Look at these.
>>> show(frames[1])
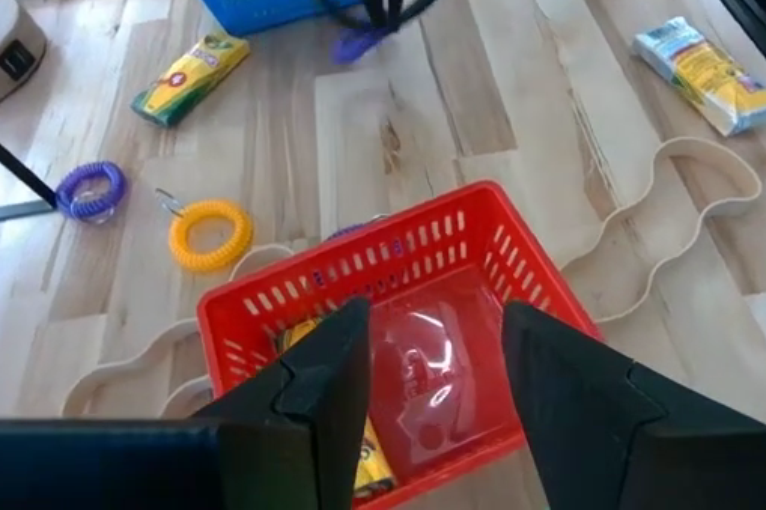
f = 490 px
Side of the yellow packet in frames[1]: right.
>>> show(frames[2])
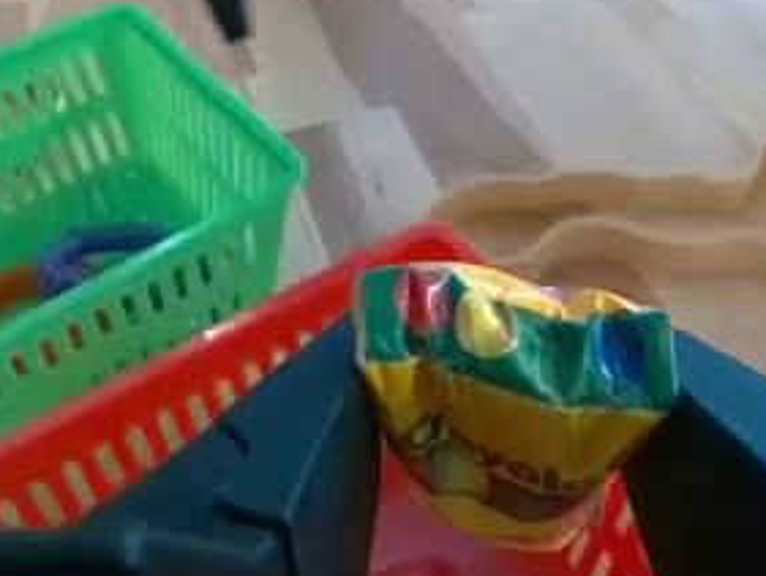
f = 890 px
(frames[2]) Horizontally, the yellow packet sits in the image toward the right.
